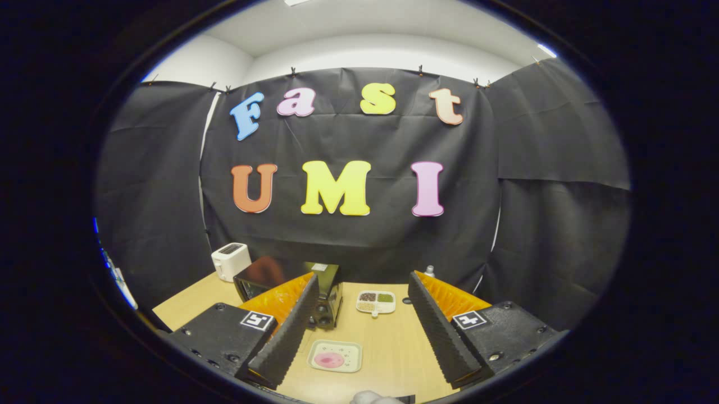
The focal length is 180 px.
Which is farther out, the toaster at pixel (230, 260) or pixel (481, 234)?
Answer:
pixel (481, 234)
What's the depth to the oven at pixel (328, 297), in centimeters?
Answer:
47.4
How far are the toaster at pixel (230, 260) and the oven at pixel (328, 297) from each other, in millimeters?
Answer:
584
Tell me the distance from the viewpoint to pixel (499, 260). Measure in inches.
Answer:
28.3
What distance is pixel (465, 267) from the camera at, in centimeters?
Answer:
86.2
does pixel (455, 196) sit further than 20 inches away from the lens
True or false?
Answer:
true
